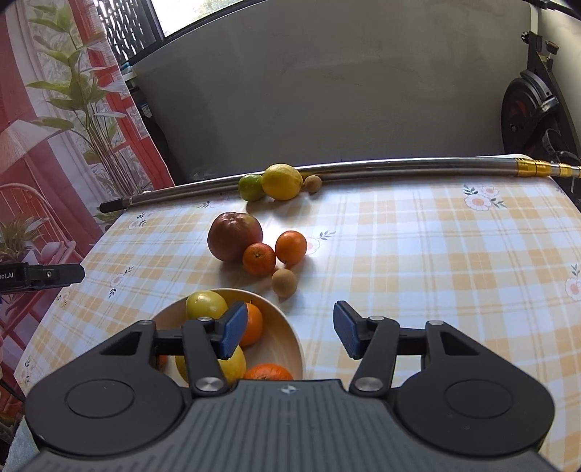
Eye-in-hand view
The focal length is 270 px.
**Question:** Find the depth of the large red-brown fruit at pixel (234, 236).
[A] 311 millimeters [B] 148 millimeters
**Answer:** [A]

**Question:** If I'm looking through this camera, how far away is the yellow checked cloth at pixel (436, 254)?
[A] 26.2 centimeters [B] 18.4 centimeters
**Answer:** [A]

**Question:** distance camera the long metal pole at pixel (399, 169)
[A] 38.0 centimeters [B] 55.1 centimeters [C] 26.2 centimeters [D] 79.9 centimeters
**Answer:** [A]

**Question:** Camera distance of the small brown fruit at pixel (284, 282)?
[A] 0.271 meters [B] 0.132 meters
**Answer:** [A]

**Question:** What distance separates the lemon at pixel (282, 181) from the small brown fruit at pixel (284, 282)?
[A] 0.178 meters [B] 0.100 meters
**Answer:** [A]

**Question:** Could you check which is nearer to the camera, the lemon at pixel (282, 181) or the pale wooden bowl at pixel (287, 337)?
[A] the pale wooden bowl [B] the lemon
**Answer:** [A]

